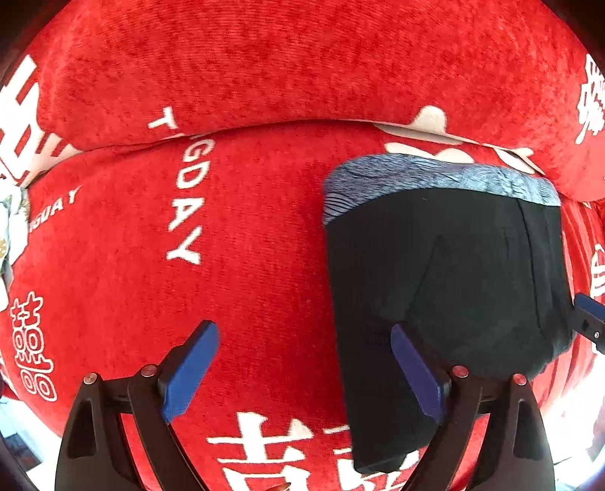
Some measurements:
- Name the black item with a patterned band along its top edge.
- A folded garment, likely pants or shorts
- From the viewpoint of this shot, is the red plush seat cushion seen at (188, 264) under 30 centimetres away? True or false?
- true
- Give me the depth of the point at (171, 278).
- Estimated at 17.9 centimetres.
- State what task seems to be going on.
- A pair of grippers appears to be folding or handling a piece of clothing.
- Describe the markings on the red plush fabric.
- It has white Chinese-style characters and white lettering on it.
